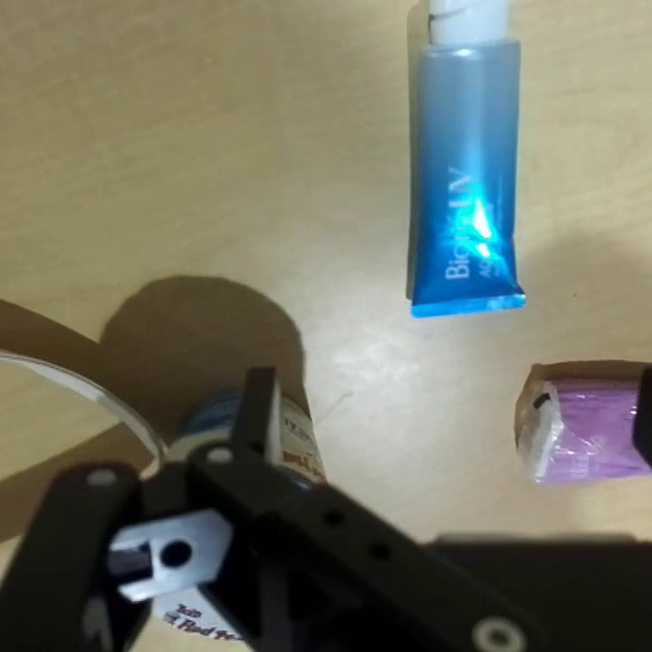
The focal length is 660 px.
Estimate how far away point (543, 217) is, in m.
0.32
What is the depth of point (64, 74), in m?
0.27
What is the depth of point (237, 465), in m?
0.11
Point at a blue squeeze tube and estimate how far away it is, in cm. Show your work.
Position in the image: (468, 60)
Endpoints: (418, 158), (515, 158)
Span in the image = 515 − 418 = 97 px
True span ≈ 4.2 cm
Distance = focal length × true span ÷ span in the image = 660 × 4.2 ÷ 97 = 28.6 cm
